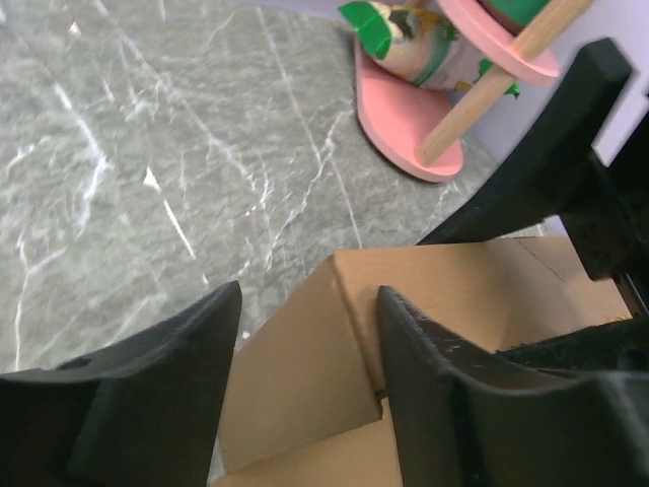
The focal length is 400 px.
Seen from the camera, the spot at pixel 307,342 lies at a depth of 0.164 m.
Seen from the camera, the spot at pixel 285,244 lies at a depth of 0.384 m.
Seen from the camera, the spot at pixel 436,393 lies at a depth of 0.071 m.
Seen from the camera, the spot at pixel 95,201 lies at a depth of 0.315 m.
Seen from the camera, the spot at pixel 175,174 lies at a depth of 0.365 m.
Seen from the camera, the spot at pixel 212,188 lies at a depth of 0.377 m.
